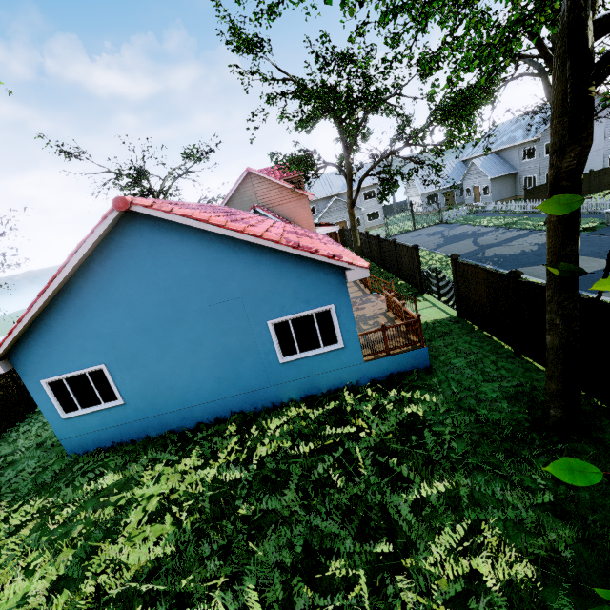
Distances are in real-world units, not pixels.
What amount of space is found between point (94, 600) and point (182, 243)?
24.6ft

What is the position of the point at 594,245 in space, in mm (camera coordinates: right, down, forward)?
(15872, -3268, 16734)

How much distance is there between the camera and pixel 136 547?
6.28 metres

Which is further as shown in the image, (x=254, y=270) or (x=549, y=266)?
(x=254, y=270)

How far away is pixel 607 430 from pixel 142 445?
11849 millimetres

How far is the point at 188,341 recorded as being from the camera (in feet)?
29.4

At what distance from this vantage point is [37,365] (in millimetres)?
8953

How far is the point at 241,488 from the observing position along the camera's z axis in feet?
23.1

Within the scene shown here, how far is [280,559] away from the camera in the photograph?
5375 mm

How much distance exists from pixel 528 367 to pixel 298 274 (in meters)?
6.99

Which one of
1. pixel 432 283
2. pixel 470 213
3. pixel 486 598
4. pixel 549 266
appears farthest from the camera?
pixel 470 213

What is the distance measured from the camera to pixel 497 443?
21.2ft

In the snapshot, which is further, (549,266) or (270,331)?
(270,331)

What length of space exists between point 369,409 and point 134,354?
6975mm

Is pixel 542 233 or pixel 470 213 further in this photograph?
pixel 470 213

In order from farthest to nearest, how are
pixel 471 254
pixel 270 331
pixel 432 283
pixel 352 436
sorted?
pixel 471 254
pixel 432 283
pixel 270 331
pixel 352 436

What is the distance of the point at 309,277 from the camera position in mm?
8586

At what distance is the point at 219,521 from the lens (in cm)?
647

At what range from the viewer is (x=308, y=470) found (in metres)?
7.43

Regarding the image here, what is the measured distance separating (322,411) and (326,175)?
44.3 meters

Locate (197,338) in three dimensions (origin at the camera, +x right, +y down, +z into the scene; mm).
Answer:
(-3150, 994, 8961)

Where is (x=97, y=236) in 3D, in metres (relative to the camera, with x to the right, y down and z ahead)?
(-5.24, -1.72, 7.70)

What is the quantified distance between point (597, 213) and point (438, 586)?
2842cm
